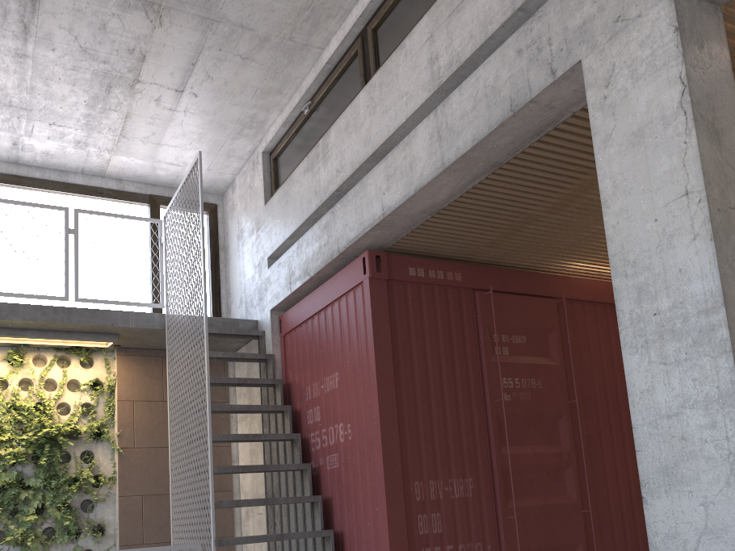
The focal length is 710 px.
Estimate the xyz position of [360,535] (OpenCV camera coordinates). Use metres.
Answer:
(-0.05, 2.05, 5.39)

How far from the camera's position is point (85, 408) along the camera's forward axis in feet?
24.0

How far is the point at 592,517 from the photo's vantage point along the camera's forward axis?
5756 millimetres

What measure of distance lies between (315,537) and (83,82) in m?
4.55

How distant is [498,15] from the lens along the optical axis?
4346 mm

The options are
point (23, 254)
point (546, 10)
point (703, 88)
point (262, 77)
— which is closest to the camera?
point (703, 88)

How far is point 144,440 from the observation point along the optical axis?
733 centimetres

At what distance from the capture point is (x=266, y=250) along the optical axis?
7.47 meters

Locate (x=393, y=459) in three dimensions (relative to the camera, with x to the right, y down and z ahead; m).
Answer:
(0.20, 1.38, 5.21)

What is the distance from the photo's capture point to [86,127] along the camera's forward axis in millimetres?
7373

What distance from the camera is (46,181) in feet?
26.2

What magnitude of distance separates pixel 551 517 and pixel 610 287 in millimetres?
2407

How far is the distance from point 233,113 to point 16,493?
428 centimetres

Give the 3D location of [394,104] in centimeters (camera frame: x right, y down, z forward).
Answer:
(19, -120, 534)

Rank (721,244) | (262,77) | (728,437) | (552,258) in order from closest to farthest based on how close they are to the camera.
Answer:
1. (728,437)
2. (721,244)
3. (552,258)
4. (262,77)

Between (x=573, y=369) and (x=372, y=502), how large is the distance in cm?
218

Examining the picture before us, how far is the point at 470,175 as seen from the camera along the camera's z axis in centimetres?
478

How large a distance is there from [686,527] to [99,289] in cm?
669

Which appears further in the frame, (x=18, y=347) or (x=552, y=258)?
(x=18, y=347)

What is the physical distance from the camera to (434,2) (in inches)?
202

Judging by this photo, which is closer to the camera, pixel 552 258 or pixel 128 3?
pixel 128 3

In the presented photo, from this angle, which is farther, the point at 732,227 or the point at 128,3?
the point at 128,3

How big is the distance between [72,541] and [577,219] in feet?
18.6
